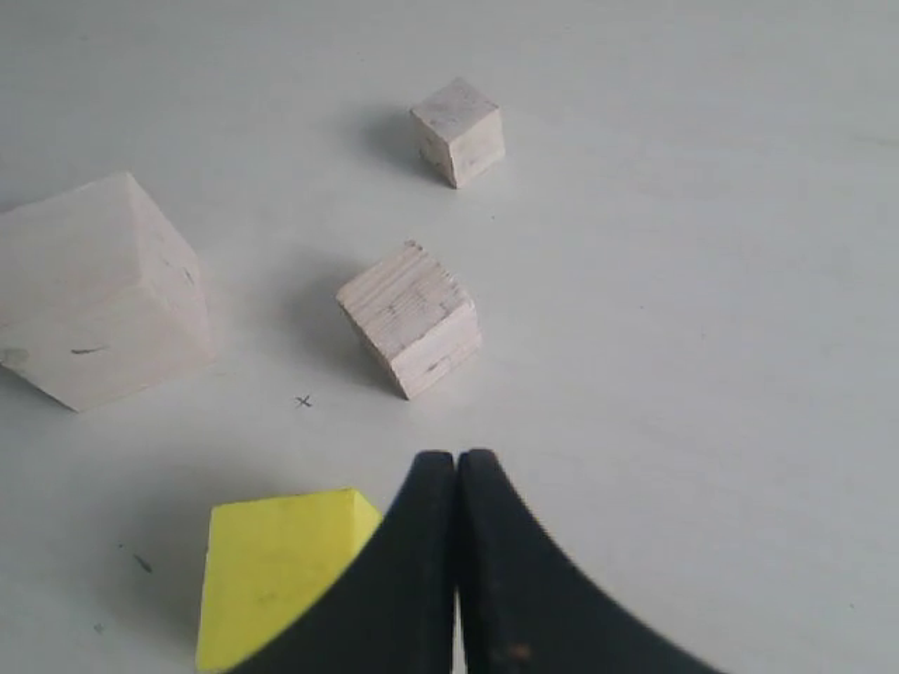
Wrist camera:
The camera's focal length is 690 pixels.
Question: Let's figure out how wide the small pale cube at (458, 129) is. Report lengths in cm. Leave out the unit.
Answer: 5.7

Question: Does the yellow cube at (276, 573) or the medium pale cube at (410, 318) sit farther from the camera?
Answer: medium pale cube

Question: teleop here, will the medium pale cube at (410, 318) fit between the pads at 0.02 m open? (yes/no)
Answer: no

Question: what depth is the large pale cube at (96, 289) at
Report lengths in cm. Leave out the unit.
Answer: 32.6

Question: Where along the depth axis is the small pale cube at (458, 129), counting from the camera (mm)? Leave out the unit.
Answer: 394

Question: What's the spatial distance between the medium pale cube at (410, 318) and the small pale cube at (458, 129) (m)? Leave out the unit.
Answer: 0.129

